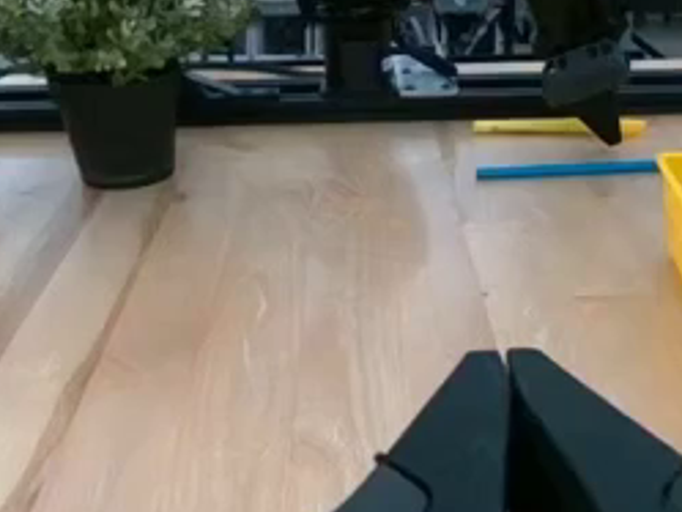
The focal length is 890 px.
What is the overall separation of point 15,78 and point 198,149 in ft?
0.710

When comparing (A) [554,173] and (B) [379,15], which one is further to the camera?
(B) [379,15]

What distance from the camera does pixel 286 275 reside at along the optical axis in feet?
1.638

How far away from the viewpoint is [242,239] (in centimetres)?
54.3

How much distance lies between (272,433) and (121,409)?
7.0cm

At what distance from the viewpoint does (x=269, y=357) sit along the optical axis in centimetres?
42.2

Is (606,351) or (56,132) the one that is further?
(56,132)

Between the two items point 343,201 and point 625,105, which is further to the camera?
point 625,105

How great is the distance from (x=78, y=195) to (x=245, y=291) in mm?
197

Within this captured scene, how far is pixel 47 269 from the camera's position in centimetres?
51.6

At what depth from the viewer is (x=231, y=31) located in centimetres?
56.1

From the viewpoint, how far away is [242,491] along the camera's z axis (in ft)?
1.116

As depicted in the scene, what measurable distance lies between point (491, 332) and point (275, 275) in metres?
0.133

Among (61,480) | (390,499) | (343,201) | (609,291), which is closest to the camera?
(390,499)

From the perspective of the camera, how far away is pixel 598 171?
2.035 feet

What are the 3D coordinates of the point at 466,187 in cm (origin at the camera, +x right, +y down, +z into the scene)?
(8.9, -4.8, 60.8)

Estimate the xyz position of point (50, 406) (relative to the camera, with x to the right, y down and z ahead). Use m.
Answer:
(-0.125, 0.065, 0.397)

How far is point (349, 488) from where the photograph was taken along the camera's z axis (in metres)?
0.336

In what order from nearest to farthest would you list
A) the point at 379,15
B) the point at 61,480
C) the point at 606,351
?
the point at 61,480 → the point at 606,351 → the point at 379,15

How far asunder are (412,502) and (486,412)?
0.020 m

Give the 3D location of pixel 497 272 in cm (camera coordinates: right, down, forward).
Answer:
(8.9, 0.9, 49.1)

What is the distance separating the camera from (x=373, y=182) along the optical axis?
0.620 m

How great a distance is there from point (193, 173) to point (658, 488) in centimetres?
60.3
